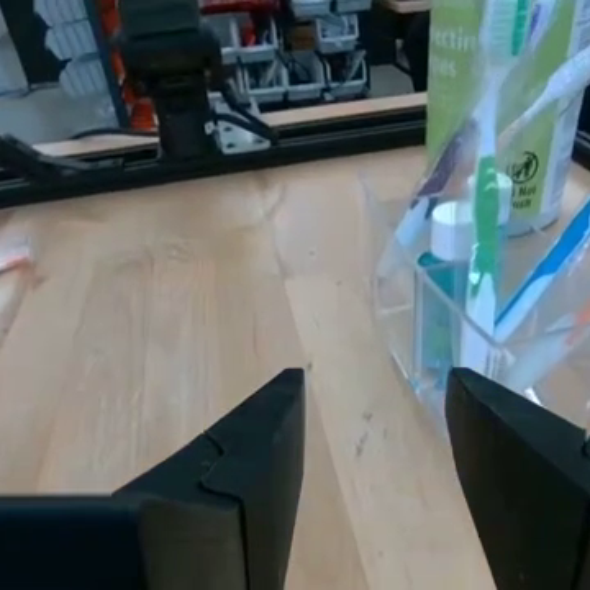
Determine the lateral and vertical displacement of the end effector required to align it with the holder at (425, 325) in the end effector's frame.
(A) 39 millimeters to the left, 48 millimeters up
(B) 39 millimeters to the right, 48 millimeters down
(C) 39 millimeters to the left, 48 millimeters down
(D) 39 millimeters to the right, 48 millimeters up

B

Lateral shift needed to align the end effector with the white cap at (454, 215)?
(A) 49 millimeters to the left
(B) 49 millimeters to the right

B

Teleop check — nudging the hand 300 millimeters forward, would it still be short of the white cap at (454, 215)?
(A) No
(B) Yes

A

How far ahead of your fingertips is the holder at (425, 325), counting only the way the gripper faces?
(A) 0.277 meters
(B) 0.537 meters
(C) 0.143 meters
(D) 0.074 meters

C

